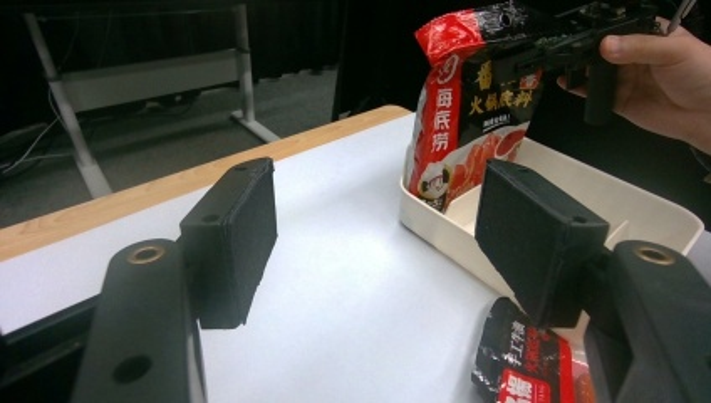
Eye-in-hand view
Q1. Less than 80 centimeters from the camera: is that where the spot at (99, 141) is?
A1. nope

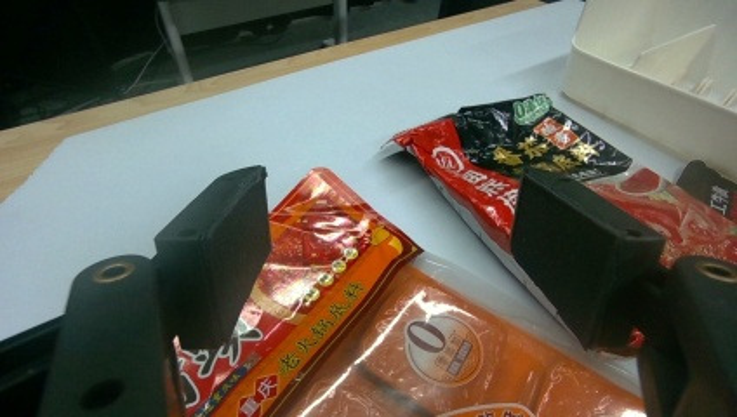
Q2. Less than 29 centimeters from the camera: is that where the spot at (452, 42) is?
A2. nope

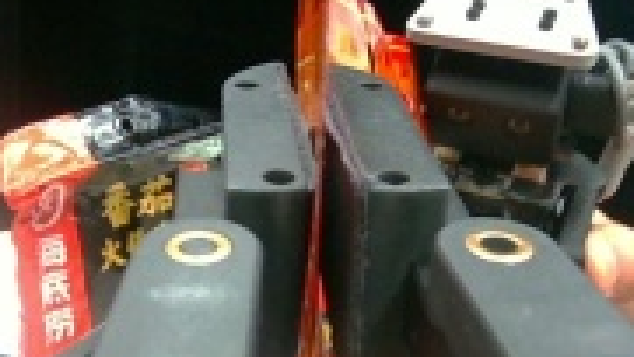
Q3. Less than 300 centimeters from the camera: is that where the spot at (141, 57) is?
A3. yep

